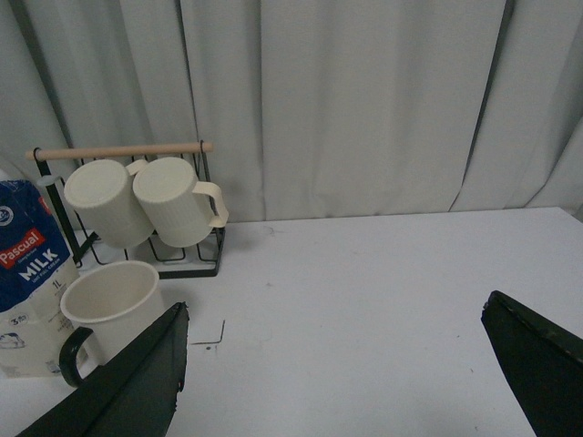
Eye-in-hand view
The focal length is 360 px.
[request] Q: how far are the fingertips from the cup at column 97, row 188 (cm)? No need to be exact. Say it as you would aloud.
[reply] forty centimetres
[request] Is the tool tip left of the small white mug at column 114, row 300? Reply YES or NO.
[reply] NO
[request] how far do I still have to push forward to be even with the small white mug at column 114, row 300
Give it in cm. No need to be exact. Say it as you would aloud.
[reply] twenty-four centimetres
